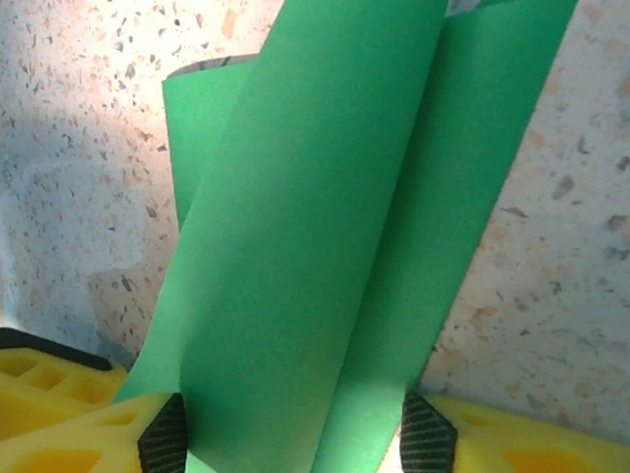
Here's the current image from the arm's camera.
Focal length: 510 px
gripper-frame in-plane fingertip move to the paper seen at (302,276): right: 0.0 centimeters, up: 3.0 centimeters
